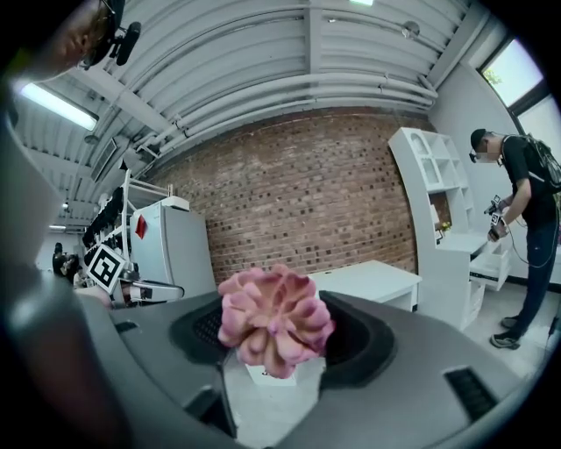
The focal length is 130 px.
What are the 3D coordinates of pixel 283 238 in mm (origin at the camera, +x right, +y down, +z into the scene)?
(8, 114, 1233)

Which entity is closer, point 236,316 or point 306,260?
point 236,316

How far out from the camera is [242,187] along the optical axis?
1.314m

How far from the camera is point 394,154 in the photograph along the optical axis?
1071 millimetres

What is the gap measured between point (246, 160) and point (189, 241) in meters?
1.004

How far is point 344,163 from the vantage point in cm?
120.2

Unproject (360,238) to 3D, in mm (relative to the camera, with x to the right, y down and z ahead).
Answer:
(738, 115, 1144)

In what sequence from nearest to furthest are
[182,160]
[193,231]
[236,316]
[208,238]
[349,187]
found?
[236,316], [193,231], [349,187], [208,238], [182,160]

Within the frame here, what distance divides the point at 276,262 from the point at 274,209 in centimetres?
51.1

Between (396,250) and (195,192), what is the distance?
2.320 meters

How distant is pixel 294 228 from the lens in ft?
4.018

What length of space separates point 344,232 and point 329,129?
115.0cm

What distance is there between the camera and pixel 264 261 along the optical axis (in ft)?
4.078

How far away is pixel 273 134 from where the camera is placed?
1316 mm

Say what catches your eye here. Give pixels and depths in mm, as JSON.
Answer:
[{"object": "pink succulent-like flower", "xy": [273, 320], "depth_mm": 63}]

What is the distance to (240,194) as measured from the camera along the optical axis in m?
1.312

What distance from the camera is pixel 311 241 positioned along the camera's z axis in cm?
119.9

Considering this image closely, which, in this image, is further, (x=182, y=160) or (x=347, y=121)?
(x=182, y=160)
